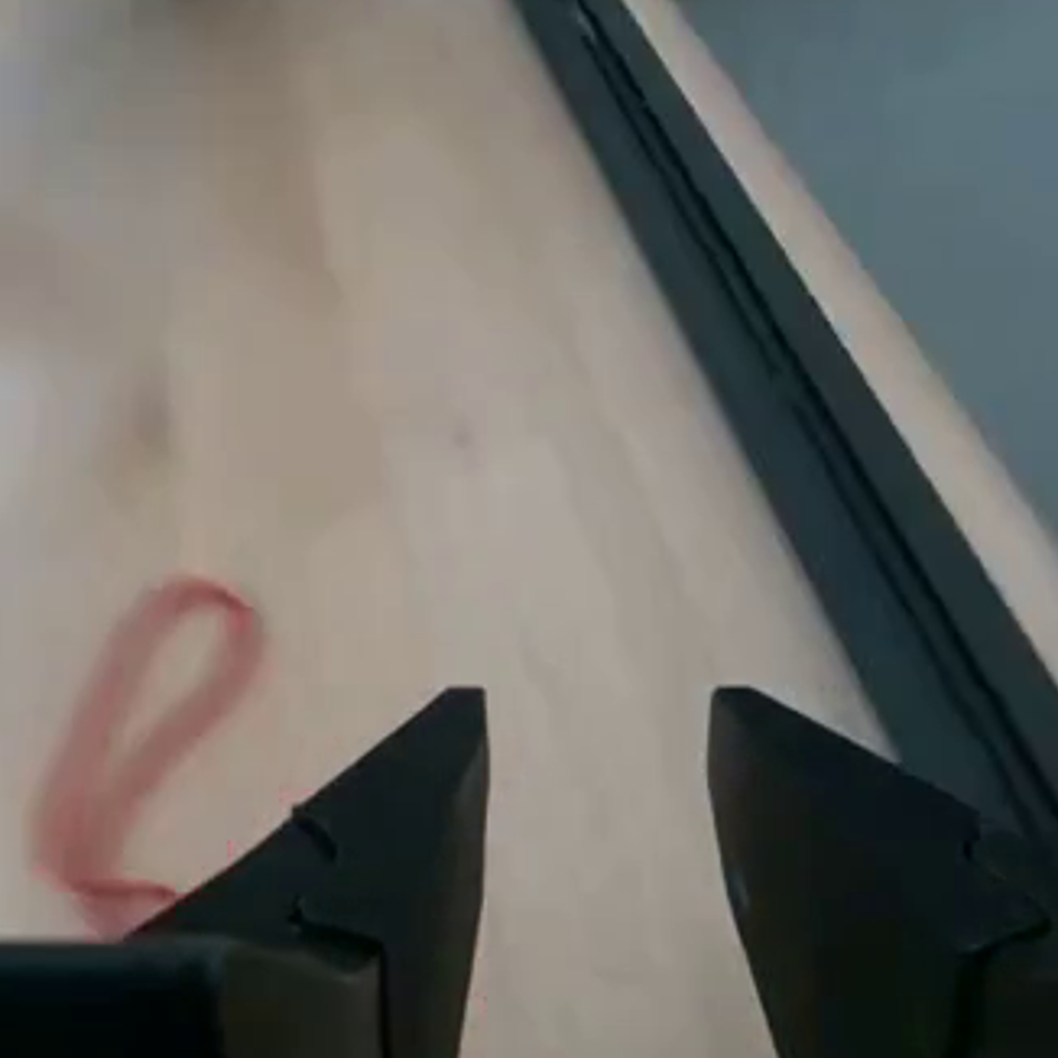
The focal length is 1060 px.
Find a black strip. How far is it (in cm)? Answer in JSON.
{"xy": [981, 722], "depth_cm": 14.6}
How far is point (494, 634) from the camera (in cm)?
19.5
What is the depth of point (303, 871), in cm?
6.6
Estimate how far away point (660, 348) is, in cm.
21.4
